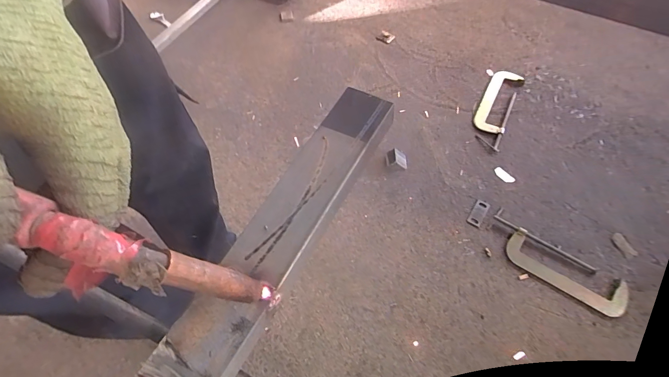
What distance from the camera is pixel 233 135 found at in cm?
130.1

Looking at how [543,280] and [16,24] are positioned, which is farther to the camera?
[543,280]

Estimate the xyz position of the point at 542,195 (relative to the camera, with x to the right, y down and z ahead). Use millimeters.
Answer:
(713, 25, 1227)

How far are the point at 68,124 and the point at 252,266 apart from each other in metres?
0.143

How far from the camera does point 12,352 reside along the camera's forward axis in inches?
36.79

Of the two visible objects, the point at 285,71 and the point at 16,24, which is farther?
the point at 285,71

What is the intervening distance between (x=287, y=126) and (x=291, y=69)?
13.24 inches

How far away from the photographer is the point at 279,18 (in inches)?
67.29

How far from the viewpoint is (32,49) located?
0.152 m

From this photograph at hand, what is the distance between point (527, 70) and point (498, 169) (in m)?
0.548

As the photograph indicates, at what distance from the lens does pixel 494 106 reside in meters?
1.433

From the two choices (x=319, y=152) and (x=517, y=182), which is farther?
(x=517, y=182)

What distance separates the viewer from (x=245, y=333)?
23.6 centimetres

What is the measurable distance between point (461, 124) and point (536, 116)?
12.28 inches

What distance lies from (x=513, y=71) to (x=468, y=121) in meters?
0.389

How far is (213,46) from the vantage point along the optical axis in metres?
1.591

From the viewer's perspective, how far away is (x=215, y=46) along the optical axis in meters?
1.593

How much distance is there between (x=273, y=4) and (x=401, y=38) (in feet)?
2.123

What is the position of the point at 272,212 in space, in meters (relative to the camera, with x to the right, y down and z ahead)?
(-0.048, 0.018, 0.278)

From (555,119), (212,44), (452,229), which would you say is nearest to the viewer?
(452,229)

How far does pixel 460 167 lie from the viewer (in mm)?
1250

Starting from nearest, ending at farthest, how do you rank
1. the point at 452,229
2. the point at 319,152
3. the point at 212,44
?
the point at 319,152, the point at 452,229, the point at 212,44

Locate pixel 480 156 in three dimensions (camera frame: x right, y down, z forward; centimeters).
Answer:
(52.6, -11.7, 129.2)
